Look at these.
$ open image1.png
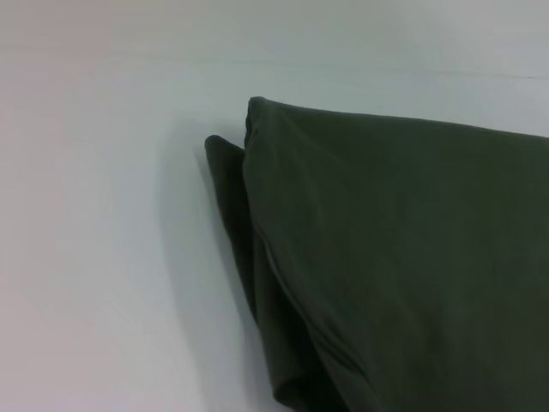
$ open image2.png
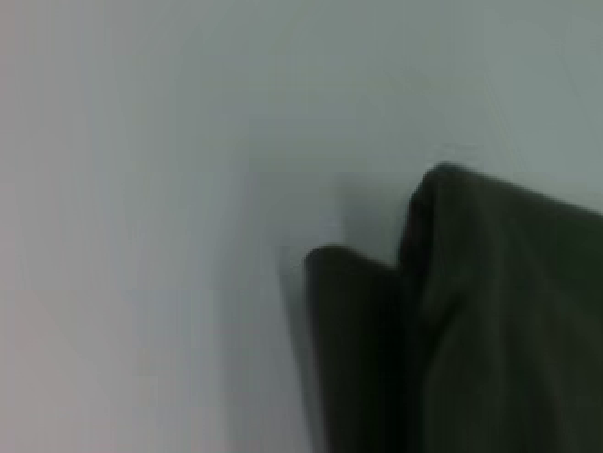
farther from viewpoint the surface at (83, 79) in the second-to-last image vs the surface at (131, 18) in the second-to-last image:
the surface at (131, 18) in the second-to-last image
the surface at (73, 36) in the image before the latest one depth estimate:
34cm
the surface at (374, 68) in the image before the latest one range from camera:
43cm
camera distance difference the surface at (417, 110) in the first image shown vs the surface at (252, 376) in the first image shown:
18cm
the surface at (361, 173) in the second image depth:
29cm
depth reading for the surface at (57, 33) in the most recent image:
27cm
